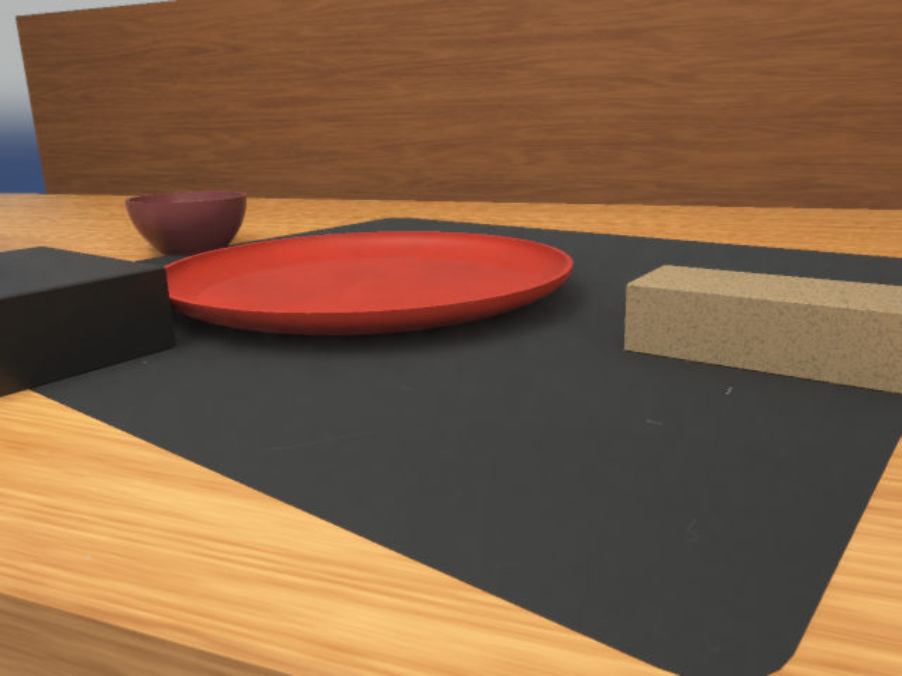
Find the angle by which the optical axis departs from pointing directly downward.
74°
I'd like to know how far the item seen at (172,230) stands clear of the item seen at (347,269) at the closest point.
0.071 m
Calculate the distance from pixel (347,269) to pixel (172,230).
0.147 m
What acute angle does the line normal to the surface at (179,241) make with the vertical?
54°
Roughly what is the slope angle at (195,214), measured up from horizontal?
79°
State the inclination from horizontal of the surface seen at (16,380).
90°
